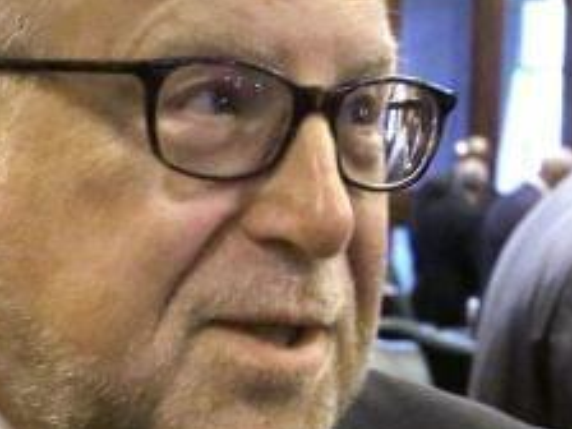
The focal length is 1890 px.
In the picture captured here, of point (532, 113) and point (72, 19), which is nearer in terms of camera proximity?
point (72, 19)

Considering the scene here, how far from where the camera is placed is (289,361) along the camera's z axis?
4.04 ft

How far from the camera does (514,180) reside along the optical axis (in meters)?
16.7

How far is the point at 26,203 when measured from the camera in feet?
4.08

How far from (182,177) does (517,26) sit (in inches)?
614

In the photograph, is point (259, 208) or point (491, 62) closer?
point (259, 208)

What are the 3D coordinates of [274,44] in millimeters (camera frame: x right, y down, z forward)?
(-7, -108, 1213)

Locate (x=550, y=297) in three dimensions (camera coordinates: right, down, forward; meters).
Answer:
(0.38, 0.12, 2.72)

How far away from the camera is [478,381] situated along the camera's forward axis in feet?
9.59

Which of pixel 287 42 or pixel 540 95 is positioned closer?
pixel 287 42

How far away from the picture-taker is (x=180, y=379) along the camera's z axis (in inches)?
47.8

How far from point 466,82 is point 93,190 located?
49.5 ft

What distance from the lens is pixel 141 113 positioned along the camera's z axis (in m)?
1.21

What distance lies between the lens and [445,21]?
1639 centimetres

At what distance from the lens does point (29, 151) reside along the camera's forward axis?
124 cm

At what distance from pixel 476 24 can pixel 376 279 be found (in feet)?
48.7

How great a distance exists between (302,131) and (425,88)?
13 centimetres

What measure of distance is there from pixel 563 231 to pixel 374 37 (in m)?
1.55

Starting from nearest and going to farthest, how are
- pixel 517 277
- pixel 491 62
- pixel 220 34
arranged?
pixel 220 34
pixel 517 277
pixel 491 62

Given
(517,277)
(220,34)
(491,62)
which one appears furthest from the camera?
(491,62)

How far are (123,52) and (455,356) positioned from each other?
155 inches

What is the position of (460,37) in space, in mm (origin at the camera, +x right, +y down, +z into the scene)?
(1503, -1526, 16254)

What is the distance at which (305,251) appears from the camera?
4.00 feet
